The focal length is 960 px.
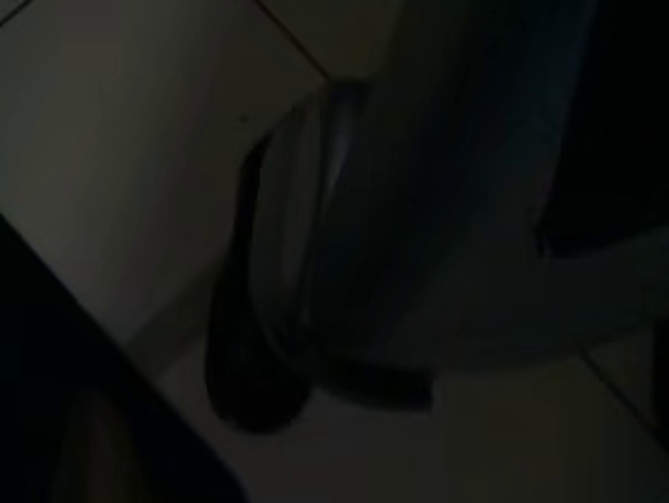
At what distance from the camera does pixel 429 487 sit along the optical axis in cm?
60.3

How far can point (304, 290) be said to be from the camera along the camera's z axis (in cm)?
30.3

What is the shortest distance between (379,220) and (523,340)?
55 mm

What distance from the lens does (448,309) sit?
259 millimetres

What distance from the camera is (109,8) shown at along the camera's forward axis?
0.646m

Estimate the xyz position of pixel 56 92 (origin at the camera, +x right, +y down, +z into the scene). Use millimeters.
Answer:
(-183, -105, 627)

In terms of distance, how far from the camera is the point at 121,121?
0.628 metres

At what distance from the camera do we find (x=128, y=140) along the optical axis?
626 millimetres

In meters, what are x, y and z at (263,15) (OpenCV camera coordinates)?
(-0.049, -0.156, 0.661)

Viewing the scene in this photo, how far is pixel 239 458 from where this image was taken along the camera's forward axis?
59.0cm

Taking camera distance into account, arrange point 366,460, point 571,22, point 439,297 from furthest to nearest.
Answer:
1. point 366,460
2. point 439,297
3. point 571,22

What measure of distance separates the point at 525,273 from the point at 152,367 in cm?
39.9

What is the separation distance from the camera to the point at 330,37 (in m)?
0.663

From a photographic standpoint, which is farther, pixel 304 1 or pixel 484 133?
pixel 304 1

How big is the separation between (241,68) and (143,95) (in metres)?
0.068

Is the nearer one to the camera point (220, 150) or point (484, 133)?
point (484, 133)

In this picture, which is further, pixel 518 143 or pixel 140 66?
pixel 140 66

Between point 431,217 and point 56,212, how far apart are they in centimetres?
42.6

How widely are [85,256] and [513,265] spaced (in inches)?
16.56

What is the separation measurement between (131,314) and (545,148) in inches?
17.43

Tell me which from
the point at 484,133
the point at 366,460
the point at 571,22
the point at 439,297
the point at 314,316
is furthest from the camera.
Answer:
the point at 366,460

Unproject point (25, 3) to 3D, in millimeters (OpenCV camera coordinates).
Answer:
(-207, -166, 639)

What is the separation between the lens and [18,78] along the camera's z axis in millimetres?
625
